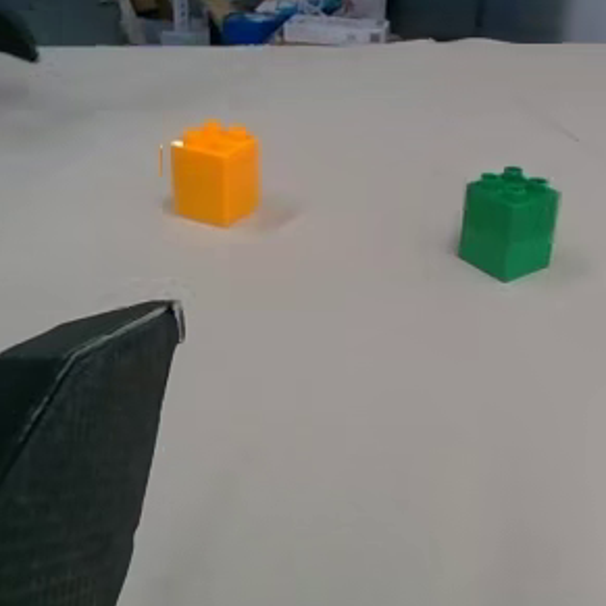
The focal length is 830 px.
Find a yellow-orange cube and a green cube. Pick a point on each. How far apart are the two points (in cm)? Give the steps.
Yellow-orange cube: at (213, 161), depth ≈ 38.6 cm
Green cube: at (509, 219), depth ≈ 36.2 cm
Offset in the image plane ≈ 13.9 cm
Depth offset = 38.6 − 36.2 = 2.4 cm
Total distance = √(offset in the image plane² + depth offset²) = √(13.9² + 2.4²) = 14.1 cm
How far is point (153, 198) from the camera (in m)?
0.425
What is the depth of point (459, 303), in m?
0.350
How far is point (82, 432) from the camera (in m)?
0.073
